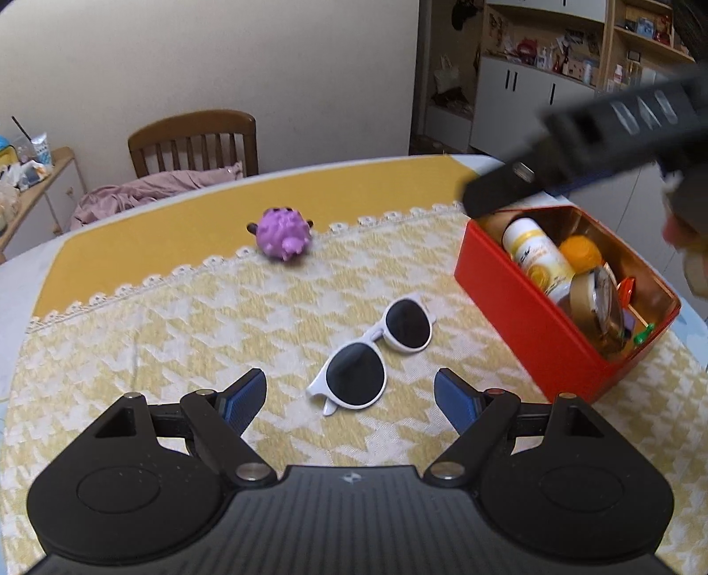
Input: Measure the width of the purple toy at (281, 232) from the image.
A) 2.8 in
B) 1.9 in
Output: B) 1.9 in
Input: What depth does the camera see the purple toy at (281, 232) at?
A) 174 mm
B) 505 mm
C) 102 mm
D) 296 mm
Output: D) 296 mm
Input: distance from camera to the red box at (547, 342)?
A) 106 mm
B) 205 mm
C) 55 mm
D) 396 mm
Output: B) 205 mm
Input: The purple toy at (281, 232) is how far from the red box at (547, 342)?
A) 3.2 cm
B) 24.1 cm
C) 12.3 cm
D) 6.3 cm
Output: B) 24.1 cm
